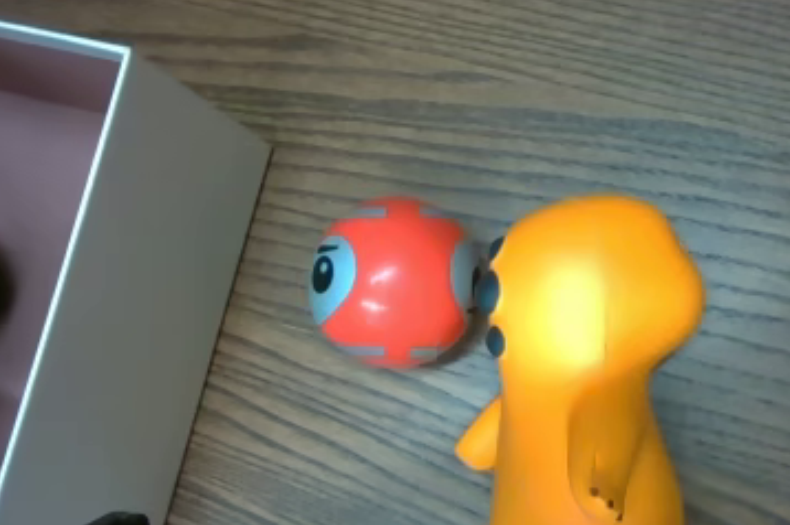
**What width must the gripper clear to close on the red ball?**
Best guess: 5.4 cm.

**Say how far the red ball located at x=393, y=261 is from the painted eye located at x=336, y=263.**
Estimated: 1.9 cm.

